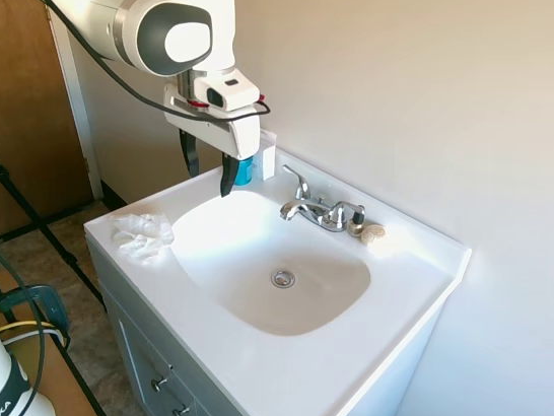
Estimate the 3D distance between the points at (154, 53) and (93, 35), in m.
0.103
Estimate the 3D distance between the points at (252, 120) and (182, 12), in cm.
17.5
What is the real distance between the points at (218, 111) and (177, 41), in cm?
12.6
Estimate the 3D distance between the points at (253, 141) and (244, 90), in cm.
7.5
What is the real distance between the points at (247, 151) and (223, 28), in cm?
17.3
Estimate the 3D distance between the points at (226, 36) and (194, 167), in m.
0.259
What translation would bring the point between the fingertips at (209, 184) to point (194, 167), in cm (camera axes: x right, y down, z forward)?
-2.9, -3.0, 1.1
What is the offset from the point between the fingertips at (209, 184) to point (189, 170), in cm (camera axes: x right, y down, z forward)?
-3.9, -2.4, 1.0
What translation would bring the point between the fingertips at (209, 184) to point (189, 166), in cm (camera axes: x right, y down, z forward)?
-3.8, -3.1, 0.5
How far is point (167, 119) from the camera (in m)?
0.691
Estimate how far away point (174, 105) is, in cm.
66.3
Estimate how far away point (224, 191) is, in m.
0.675
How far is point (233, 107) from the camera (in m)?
0.553
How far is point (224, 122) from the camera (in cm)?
59.2
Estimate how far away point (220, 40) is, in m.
0.542
